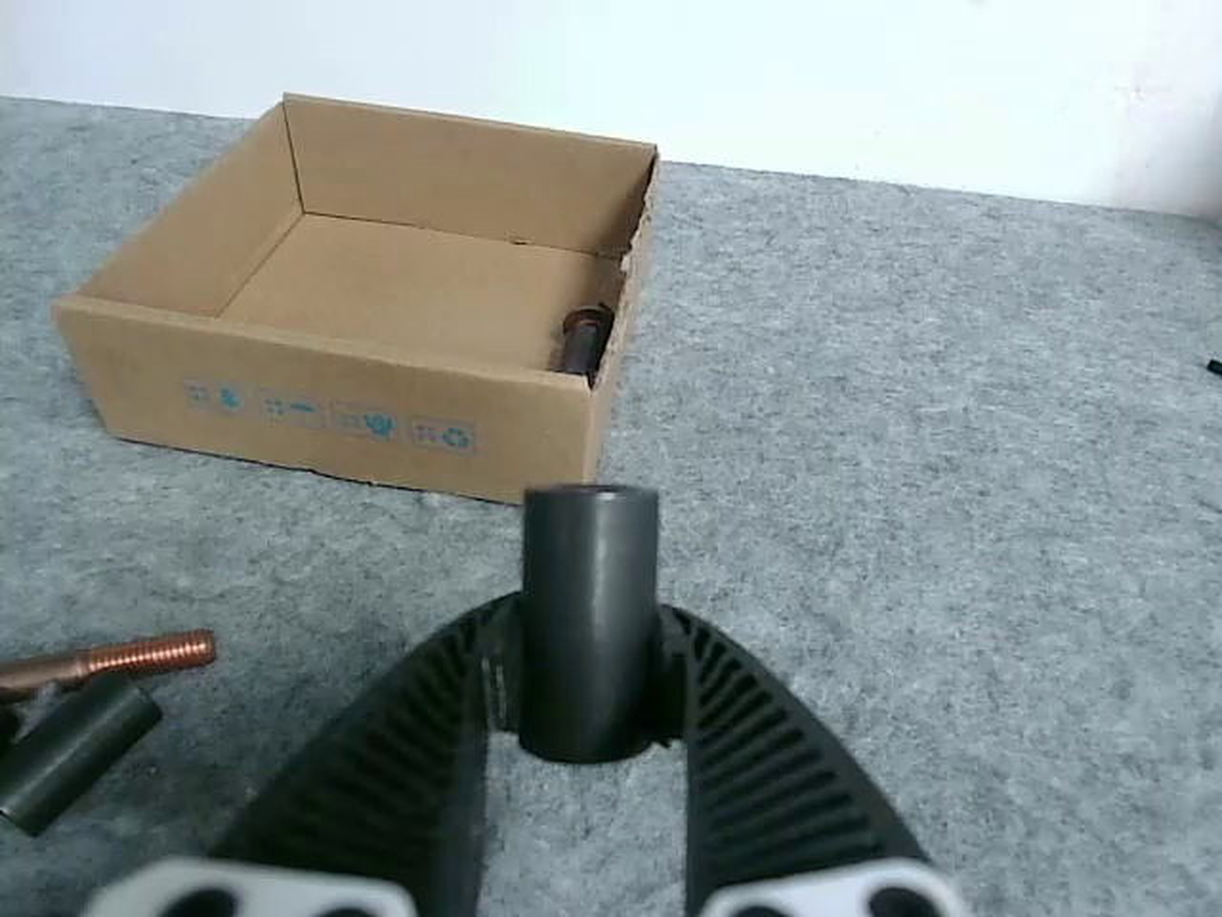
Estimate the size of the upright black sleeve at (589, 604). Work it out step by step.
Real span ≈ 3.7 cm
Opposite edges: (575, 763), (600, 486)
Apparent span = √((600 − 575)² + (763 − 486)²) = 278 px
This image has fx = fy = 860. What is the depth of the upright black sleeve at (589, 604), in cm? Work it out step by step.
Depth = focal length × real span / apparent span = 860 × 3.7 / 278 = 11.4 cm
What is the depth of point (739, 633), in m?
0.236
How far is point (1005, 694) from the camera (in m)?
0.228
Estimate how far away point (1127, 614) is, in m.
0.251
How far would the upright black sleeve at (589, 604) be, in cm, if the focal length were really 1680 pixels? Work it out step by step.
Depth = focal length × real span / apparent span = 1680 × 3.7 / 278 = 22.4 cm
